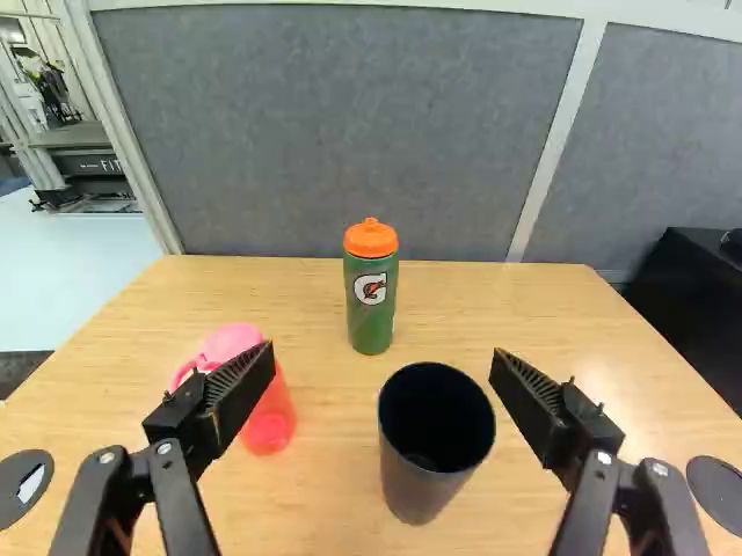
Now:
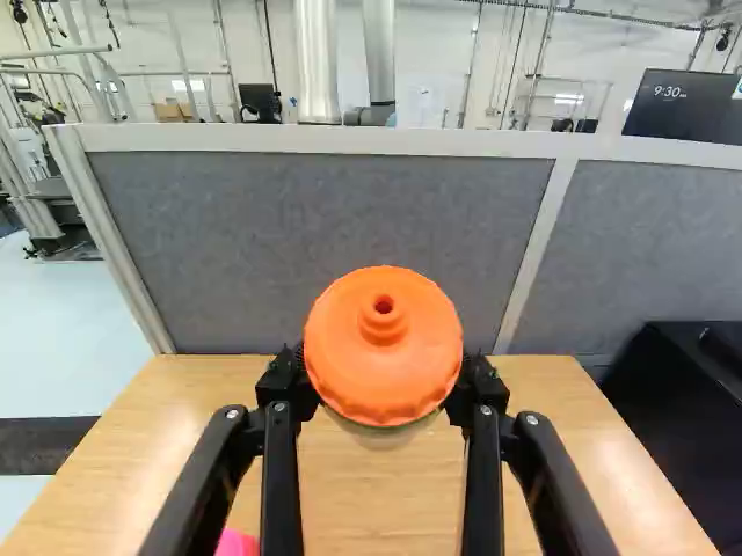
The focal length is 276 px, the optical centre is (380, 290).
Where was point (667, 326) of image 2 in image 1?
[687, 230]
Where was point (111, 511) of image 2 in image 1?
[121, 367]
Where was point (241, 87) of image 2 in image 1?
hidden
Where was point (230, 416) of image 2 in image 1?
moved
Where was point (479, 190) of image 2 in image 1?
[501, 56]
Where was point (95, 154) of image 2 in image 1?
[100, 14]
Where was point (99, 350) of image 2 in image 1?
[108, 292]
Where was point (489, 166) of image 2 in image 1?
[514, 25]
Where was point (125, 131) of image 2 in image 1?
out of view
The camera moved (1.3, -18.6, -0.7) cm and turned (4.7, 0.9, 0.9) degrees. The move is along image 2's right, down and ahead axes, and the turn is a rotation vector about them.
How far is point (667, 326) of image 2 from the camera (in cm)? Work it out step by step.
Same point in image 1: (687, 230)
Lens distortion: too large to triangulate
Estimated depth ≈ 66.8 cm
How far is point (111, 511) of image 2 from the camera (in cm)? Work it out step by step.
Same point in image 1: (121, 367)
Lens distortion: too large to triangulate
Estimated depth ≈ 41.1 cm
